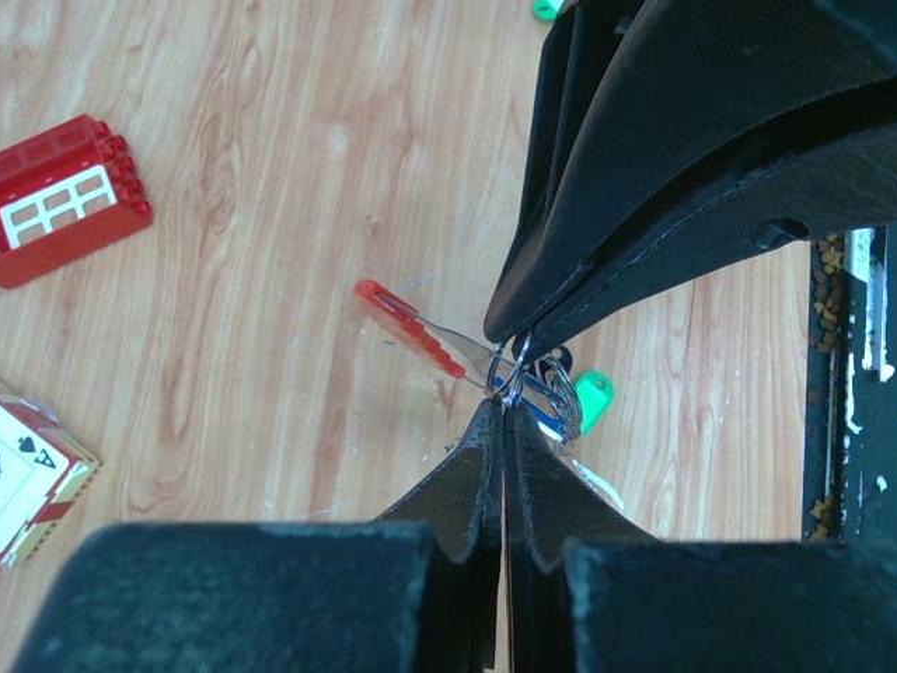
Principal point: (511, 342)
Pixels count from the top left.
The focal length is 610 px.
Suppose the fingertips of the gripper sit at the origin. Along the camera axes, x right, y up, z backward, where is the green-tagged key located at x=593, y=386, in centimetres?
4.7, -0.7, -18.5
